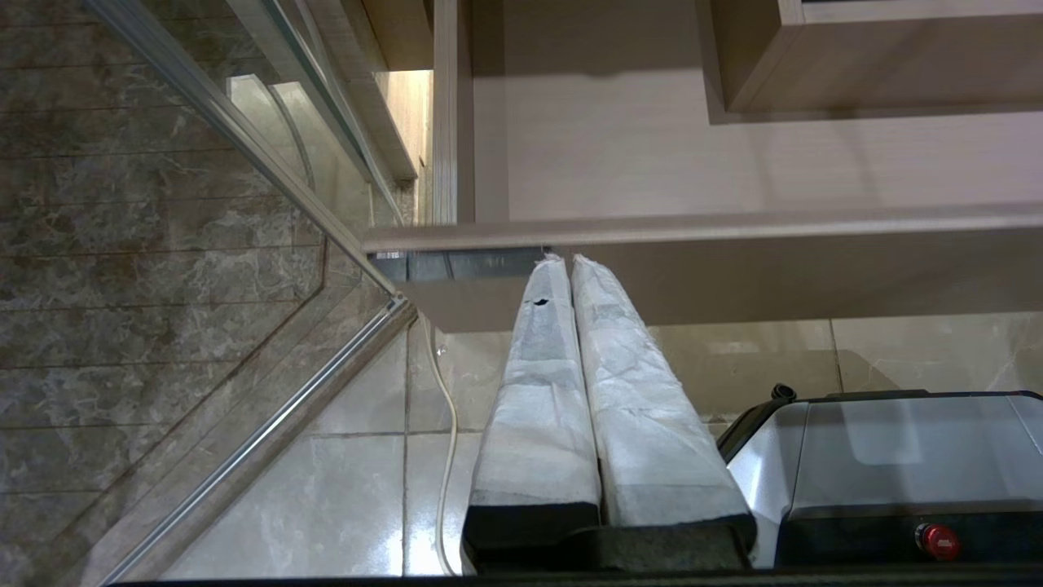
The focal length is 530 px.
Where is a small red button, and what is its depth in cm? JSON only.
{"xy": [936, 540], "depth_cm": 45.4}
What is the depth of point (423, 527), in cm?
68.8
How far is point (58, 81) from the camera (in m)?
0.85
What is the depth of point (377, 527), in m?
0.69
